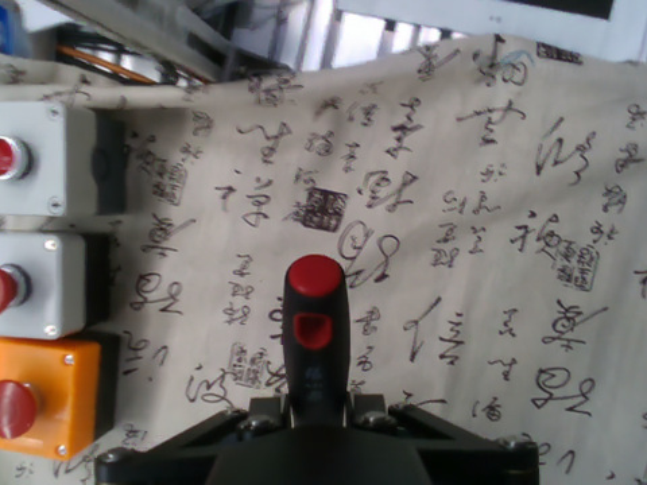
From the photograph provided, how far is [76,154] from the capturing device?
0.407 metres

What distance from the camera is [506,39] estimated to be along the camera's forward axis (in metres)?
0.414

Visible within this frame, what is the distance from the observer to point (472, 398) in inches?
17.28

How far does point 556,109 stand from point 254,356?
281 millimetres

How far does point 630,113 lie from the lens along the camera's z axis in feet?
1.347

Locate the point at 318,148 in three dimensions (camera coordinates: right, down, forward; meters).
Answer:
(-0.003, -0.069, 0.445)

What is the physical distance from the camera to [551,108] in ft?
1.376

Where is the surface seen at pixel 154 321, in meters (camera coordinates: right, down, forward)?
(-0.131, 0.061, 0.475)

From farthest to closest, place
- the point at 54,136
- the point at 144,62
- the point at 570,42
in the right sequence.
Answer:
the point at 144,62 > the point at 570,42 > the point at 54,136

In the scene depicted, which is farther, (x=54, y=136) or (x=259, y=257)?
(x=259, y=257)

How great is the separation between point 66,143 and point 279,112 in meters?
0.147

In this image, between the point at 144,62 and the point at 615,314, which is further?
the point at 144,62

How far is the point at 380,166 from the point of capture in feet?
1.446

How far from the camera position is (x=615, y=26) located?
0.414m

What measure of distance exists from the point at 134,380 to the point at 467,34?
14.21 inches

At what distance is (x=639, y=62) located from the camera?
0.408 meters

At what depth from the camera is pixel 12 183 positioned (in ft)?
1.308

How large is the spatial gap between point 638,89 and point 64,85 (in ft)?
1.324

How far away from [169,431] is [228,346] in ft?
0.276

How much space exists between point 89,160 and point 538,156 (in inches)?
12.21

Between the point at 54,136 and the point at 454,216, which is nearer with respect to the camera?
the point at 54,136

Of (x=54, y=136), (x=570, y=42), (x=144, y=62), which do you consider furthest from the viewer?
(x=144, y=62)

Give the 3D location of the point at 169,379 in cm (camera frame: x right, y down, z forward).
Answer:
(-12.0, 10.6, 47.7)
